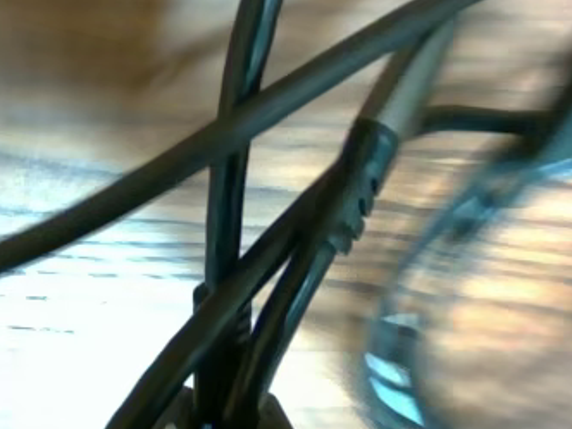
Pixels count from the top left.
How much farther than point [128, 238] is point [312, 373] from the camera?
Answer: 1.2 inches
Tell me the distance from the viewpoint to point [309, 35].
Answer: 4.3 inches
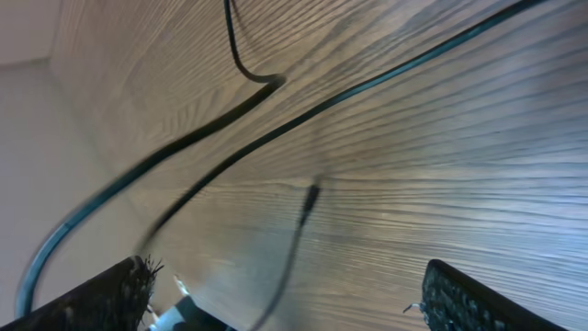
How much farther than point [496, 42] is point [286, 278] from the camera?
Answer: 11.1 inches
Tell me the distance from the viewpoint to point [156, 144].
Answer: 20.7 inches
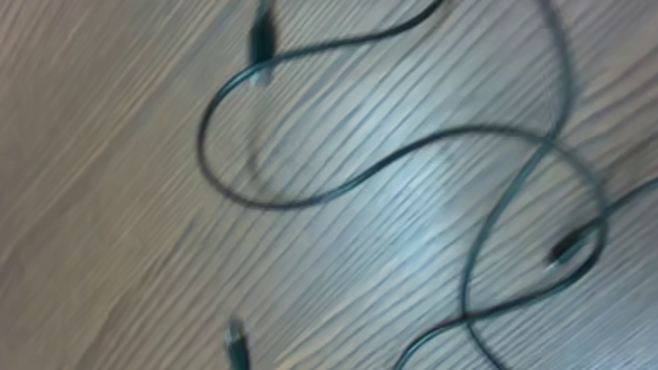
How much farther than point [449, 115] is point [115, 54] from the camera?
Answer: 2.7 inches
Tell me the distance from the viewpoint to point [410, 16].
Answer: 14.0 inches
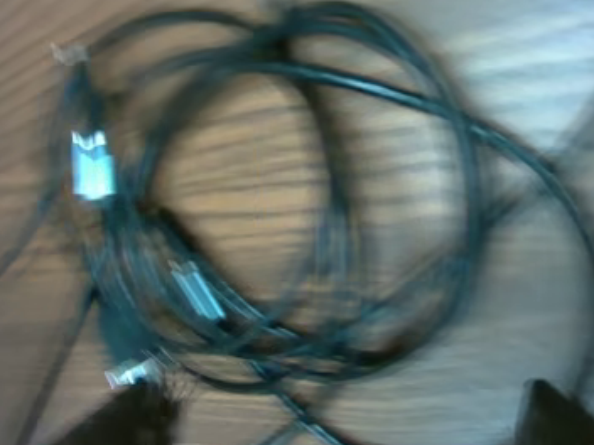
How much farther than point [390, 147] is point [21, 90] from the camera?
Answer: 3.3 inches
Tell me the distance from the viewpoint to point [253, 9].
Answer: 7.5 inches
